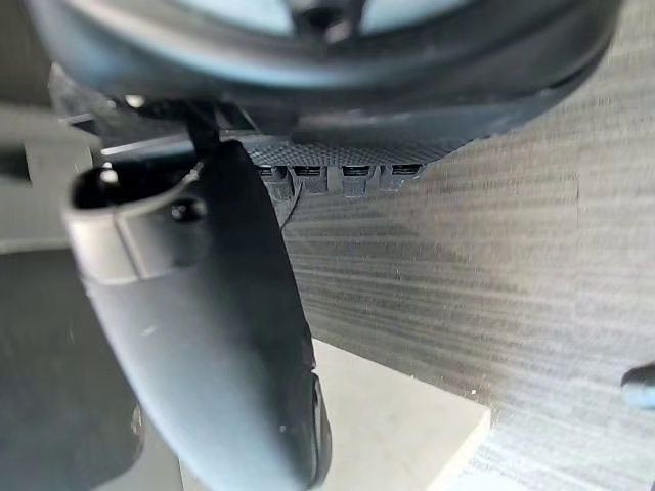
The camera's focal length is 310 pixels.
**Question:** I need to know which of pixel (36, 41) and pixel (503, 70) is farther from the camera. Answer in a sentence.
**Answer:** Of pixel (36, 41) and pixel (503, 70), the one farther from the camera is pixel (36, 41).

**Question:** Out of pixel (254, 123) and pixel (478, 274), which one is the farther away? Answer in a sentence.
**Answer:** Of pixel (254, 123) and pixel (478, 274), the one farther from the camera is pixel (478, 274).

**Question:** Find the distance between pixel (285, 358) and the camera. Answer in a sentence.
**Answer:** The distance between the lens and pixel (285, 358) is 6.5 cm.

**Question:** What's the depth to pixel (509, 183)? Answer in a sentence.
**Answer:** From the viewpoint of this photo, pixel (509, 183) is 56.7 cm away.

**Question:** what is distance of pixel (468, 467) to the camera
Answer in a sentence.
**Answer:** From where the picture was taken, pixel (468, 467) is about 72.6 cm away.

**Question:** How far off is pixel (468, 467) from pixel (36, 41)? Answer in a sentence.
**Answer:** The distance of pixel (36, 41) from pixel (468, 467) is about 99.5 cm.

